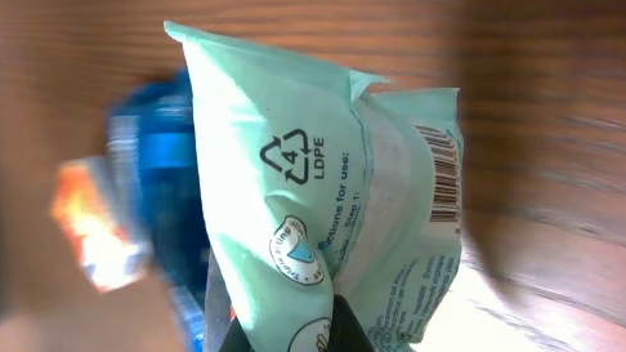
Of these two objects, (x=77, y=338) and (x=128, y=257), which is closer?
(x=128, y=257)

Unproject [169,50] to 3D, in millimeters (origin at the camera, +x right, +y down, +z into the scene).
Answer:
(-79, -68, 224)

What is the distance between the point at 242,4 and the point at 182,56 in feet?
0.166

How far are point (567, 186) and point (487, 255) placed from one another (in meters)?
0.035

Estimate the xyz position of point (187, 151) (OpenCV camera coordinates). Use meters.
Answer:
(-0.061, -0.012, 0.200)

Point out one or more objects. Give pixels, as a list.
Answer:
- mint-green packet (313, 173)

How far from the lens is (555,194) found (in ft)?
0.439

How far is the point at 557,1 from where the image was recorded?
123 millimetres

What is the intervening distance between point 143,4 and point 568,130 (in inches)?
8.45

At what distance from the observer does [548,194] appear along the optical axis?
0.135 metres

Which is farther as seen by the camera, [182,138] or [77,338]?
[77,338]

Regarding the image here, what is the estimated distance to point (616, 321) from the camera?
132 mm

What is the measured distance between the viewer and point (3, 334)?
0.590 meters

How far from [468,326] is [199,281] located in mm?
125

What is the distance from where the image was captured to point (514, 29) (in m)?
0.131

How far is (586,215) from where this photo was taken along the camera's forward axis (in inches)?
5.14

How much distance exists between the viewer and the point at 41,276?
435mm

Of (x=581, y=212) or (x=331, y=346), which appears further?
(x=581, y=212)
